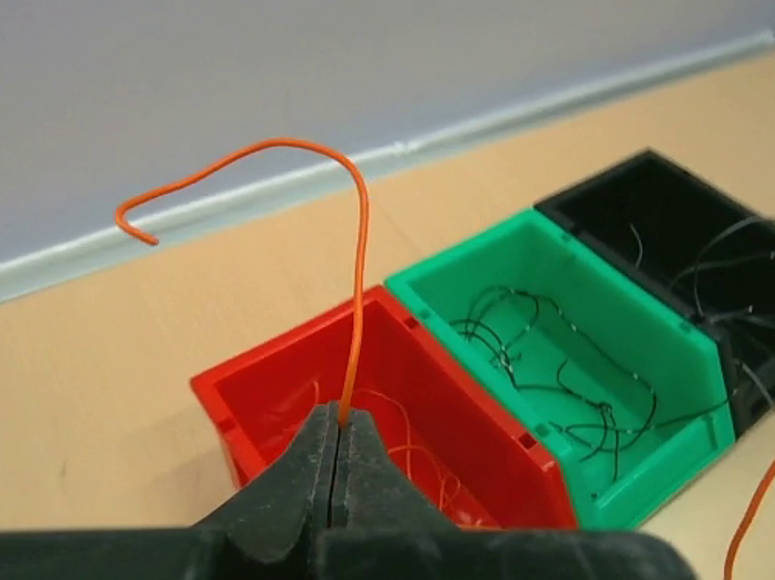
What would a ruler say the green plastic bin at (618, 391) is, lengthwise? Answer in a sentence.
I'd guess 18 cm.
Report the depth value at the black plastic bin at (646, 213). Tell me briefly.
44 cm from the camera.
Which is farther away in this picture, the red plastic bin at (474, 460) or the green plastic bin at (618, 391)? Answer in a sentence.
I think the green plastic bin.
